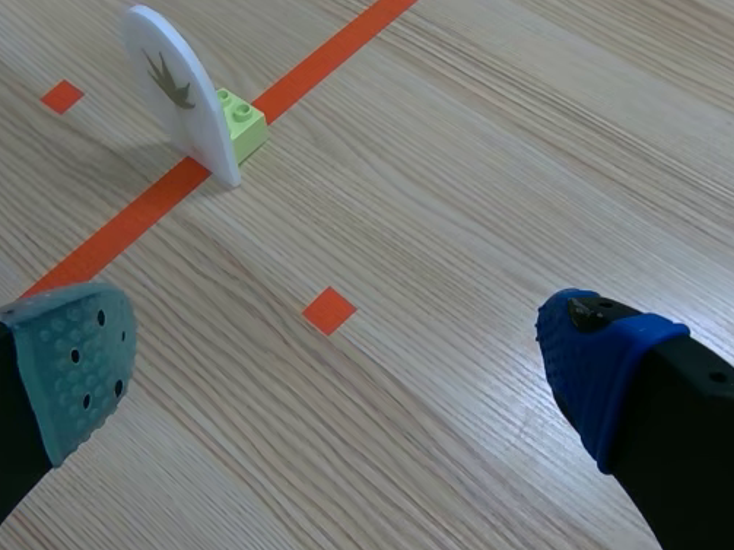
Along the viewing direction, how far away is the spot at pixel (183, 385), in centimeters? Around 27.2 centimeters
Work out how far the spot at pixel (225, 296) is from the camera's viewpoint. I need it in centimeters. Around 29.3 centimeters
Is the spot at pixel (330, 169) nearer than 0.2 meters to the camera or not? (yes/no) No
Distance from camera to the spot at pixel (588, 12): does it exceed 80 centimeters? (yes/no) No
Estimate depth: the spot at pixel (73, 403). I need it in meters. Around 0.105 meters
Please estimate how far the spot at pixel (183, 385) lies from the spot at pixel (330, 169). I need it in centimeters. Around 14.1 centimeters
